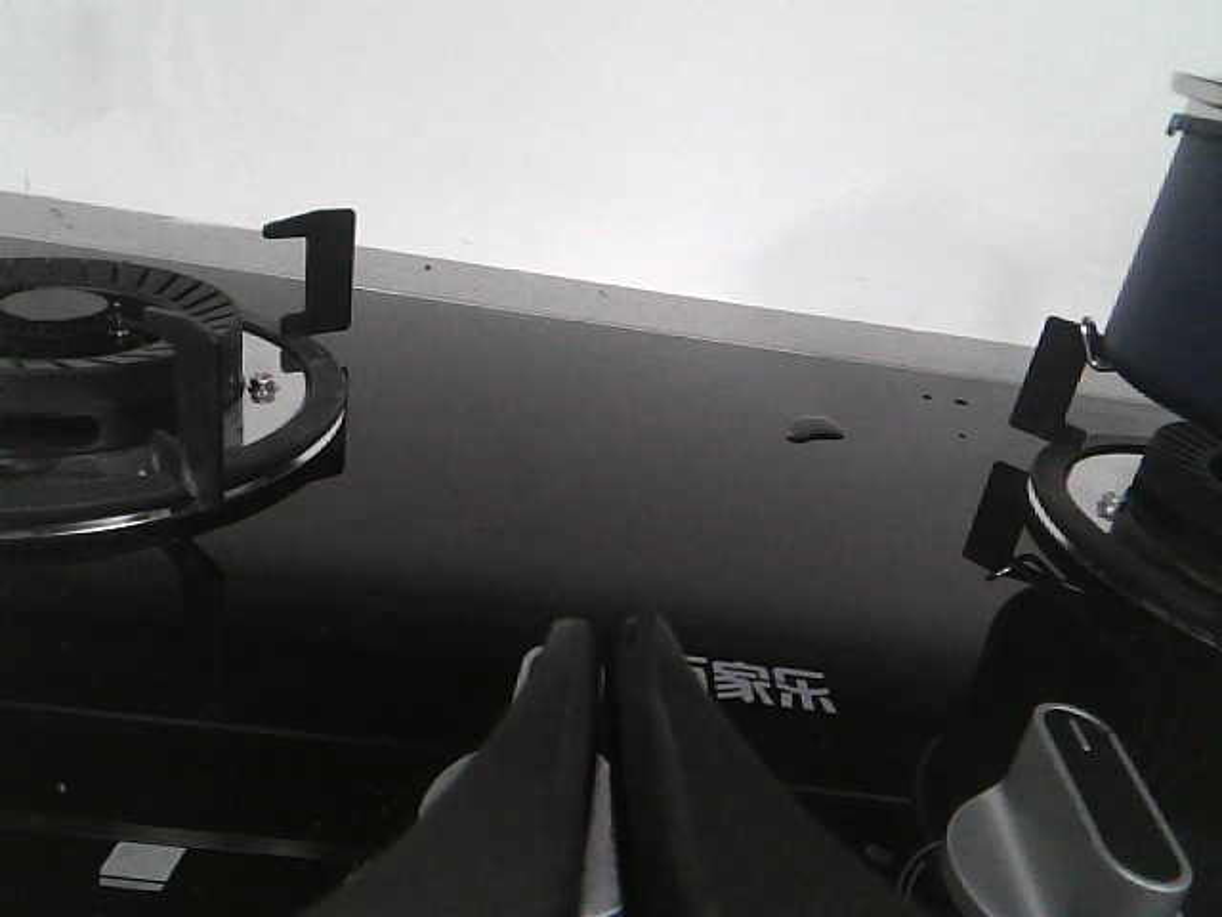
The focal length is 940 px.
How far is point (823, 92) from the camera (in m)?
0.52
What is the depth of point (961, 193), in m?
0.55
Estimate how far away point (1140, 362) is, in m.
0.30
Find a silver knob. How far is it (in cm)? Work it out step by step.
Pixel: (1060, 822)
Opposite edges: (955, 810), (1161, 810)
Apparent span = 1161 - 955 = 206 px
Physical span ≈ 3.8 cm
Depth = focal length · physical span / apparent span = 940 · 3.8 / 206 = 17.3 cm
